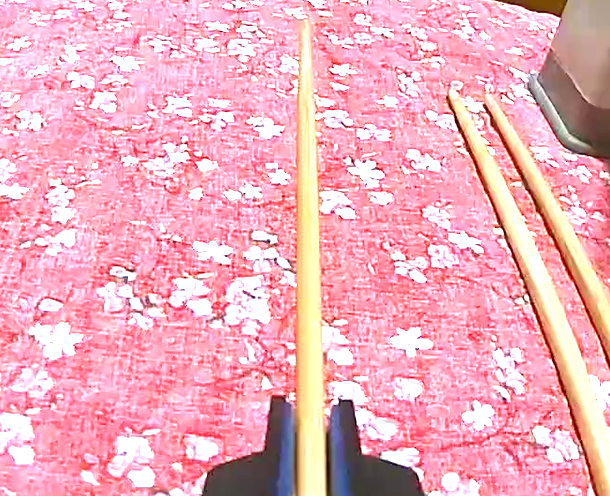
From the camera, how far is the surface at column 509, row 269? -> 17.2 cm
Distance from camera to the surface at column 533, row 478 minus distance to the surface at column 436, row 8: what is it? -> -16.9 cm
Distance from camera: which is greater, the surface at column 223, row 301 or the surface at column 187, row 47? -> the surface at column 187, row 47
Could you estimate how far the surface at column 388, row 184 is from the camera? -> 19.0 cm
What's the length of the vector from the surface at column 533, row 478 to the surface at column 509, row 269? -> 6.9 cm
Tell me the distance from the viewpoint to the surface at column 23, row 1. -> 25.4 cm
